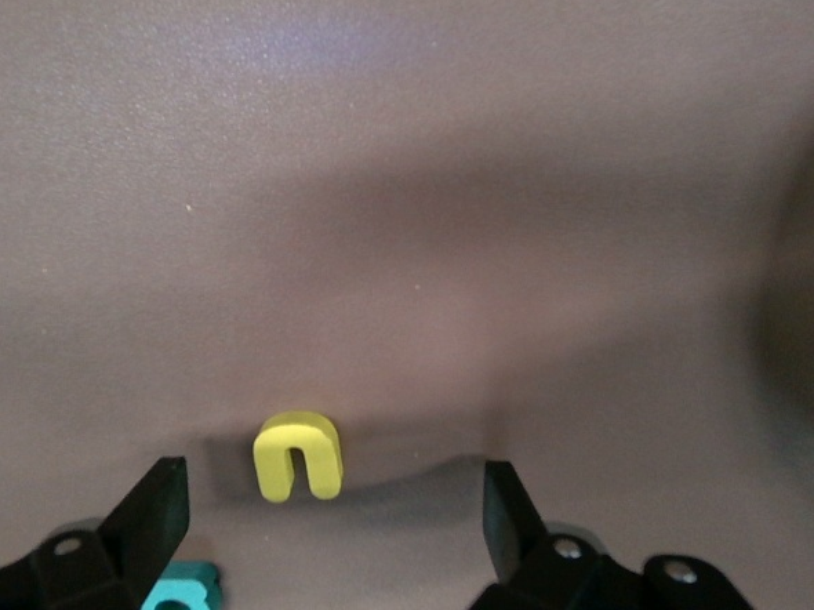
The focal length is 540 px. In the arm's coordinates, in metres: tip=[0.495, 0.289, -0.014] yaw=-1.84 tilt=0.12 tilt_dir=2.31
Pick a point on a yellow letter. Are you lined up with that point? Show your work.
Yellow letter: pixel (306, 431)
Going straight down, the gripper lands at: (340, 475)
Gap right in the picture ≈ -0.007 m
Gap up in the picture ≈ 0.022 m
Picture right, in the arm's axes = (cos(yaw), sin(yaw)) = (cos(-1.84), sin(-1.84)) = (-0.266, -0.964)
Picture up, in the arm's axes = (-sin(yaw), cos(yaw)) = (0.964, -0.266)
Move = gap right × picture right + gap up × picture up = -0.007 × (-0.266, -0.964) + 0.022 × (0.964, -0.266) = (0.023, 0.001) m
Goal = tip + move = (0.495, 0.289) + (0.023, 0.001) = (0.518, 0.290) m
Length of the move = √(0.023² + 0.001²) = 0.023 m
Lined up (within 0.02 m)? 0.023 ≥ 0.02, so no
